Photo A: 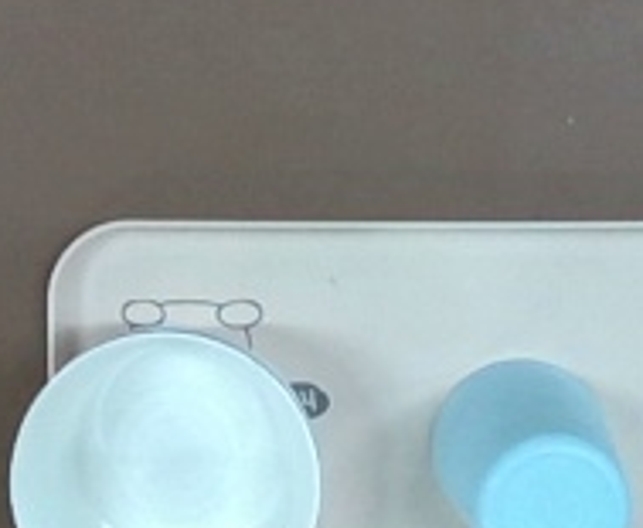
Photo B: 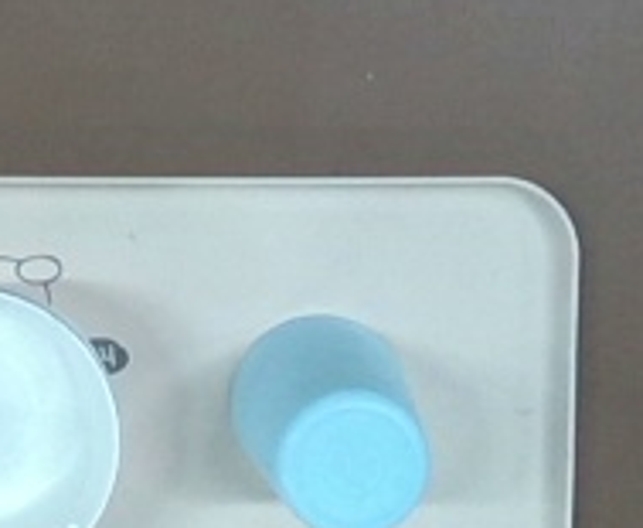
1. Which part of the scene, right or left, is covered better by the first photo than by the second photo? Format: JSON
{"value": "left"}
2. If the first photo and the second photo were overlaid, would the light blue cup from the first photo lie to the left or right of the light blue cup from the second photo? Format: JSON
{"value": "right"}
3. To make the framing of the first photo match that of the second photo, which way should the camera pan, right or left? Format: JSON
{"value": "right"}
